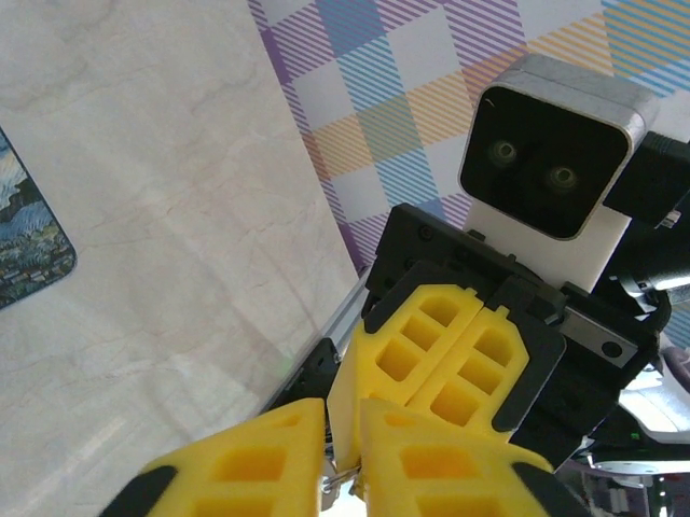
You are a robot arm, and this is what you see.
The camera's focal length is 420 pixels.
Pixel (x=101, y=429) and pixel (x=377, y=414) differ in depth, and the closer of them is pixel (x=377, y=414).
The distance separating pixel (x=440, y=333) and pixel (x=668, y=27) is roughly 60 cm.
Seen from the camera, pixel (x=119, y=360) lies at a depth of 36 cm.
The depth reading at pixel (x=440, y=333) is 12 cm.
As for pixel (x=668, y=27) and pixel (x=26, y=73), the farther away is pixel (x=668, y=27).
